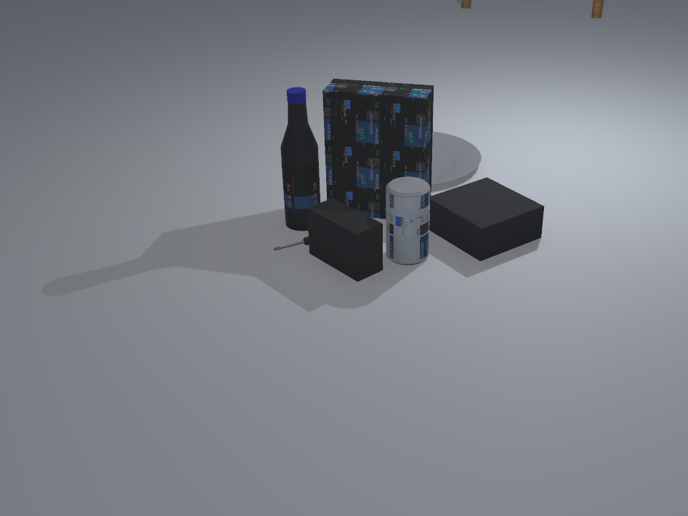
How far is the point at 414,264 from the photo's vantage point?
1371 mm

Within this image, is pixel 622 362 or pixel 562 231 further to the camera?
pixel 562 231

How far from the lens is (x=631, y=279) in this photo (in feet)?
4.336

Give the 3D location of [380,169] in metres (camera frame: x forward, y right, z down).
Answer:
(1.464, 0.060, -0.144)

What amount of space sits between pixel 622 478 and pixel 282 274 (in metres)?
0.595

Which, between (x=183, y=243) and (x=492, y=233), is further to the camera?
(x=183, y=243)

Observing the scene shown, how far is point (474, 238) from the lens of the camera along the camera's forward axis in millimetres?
1372

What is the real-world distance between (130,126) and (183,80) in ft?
0.985

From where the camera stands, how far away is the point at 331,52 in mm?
2324

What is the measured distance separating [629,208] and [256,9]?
156.7 centimetres

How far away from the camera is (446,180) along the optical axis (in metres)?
1.601

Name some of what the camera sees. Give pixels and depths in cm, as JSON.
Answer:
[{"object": "box", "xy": [485, 218], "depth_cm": 137.7}]

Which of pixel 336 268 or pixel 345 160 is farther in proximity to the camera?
pixel 345 160

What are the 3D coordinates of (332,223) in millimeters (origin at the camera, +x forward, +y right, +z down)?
(1331, -16, -52)

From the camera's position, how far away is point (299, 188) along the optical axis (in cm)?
144.0

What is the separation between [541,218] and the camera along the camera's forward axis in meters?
1.417

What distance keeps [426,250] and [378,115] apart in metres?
0.230

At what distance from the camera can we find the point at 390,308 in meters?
1.270
